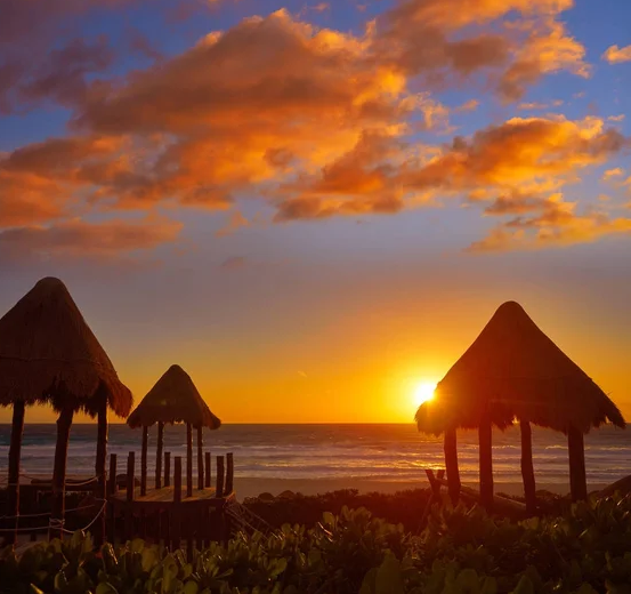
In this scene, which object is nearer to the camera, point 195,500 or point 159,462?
point 195,500

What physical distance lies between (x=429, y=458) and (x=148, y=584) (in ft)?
233

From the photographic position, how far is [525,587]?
301 centimetres

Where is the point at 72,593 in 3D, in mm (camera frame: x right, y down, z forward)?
(-1391, 1695, 3991)

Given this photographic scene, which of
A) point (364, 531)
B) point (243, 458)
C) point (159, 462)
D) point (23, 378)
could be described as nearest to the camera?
point (364, 531)

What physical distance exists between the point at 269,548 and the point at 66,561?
4.88 feet

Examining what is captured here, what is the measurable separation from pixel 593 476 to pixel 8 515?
48734 millimetres

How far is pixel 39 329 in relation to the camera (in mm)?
13189

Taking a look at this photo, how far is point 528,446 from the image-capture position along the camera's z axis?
611 inches

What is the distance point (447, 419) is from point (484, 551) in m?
9.07

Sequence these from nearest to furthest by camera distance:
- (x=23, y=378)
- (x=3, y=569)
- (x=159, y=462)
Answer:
(x=3, y=569), (x=23, y=378), (x=159, y=462)

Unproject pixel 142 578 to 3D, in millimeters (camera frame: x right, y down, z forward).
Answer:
(-1075, 1743, 4327)

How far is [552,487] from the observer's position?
45427 mm

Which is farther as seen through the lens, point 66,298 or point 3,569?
point 66,298

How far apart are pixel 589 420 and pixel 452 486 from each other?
3063 millimetres

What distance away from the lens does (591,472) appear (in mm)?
55677

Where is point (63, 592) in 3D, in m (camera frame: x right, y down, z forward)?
(-1.44, 1.69, 3.99)

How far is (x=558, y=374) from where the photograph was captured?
547 inches

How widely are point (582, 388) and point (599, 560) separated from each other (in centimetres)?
929

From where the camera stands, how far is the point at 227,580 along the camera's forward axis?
15.6ft

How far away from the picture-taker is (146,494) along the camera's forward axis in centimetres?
2002

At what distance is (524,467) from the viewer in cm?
1560

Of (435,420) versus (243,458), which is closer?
(435,420)
